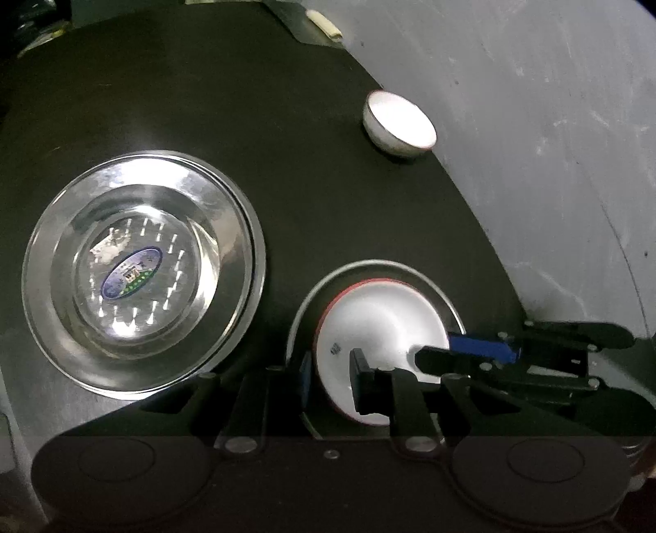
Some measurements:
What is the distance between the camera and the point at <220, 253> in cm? Somewhere near 18.6 cm.
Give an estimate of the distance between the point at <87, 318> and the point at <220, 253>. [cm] They're about 10.0 cm apart.
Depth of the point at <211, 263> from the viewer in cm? Somewhere near 18.6 cm.
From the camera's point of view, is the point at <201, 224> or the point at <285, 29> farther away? Looks like the point at <285, 29>.
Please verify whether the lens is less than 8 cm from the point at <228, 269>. no
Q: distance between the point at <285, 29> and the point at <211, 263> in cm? 40.1 cm
